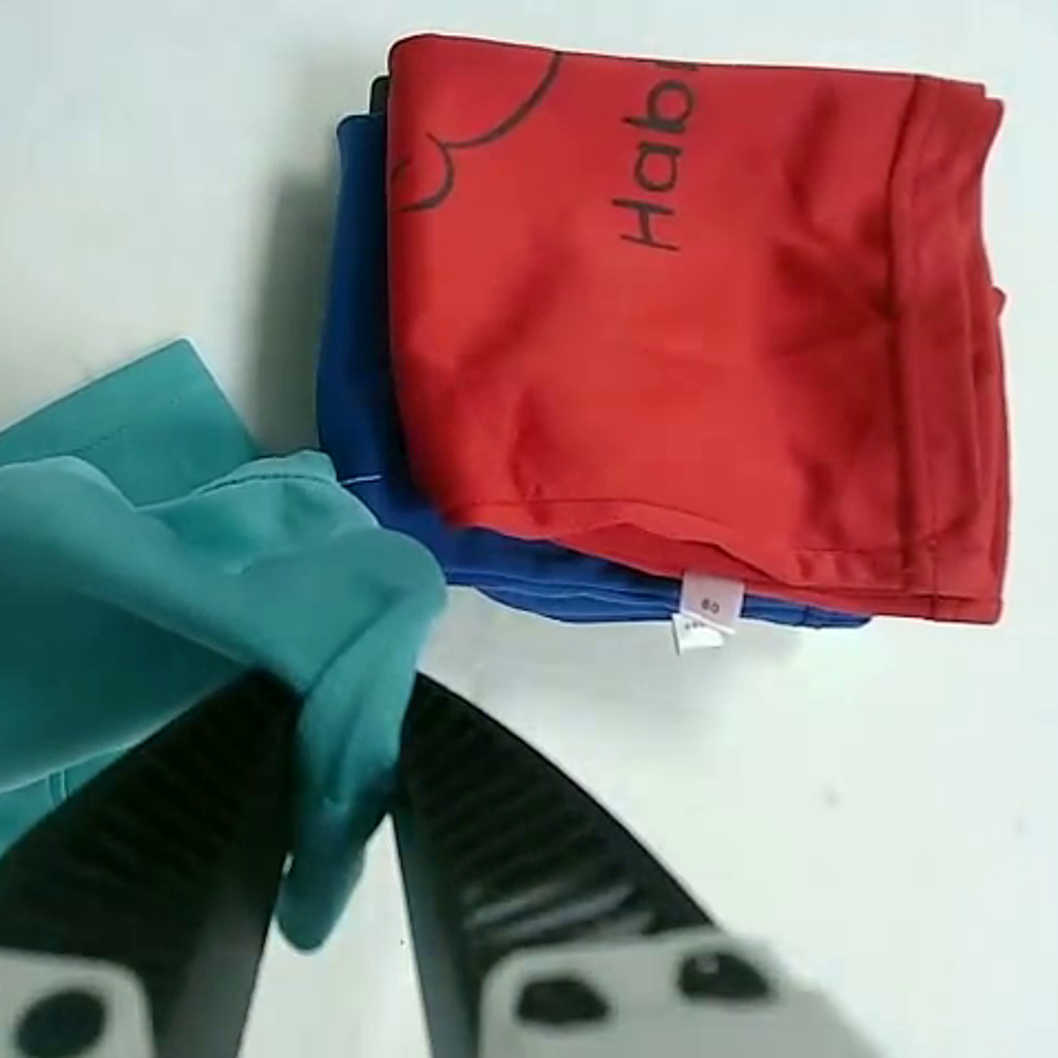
**Question:** Measure the width of the folded red shirt near (671, 310) from the image.
**Answer:** 15 cm

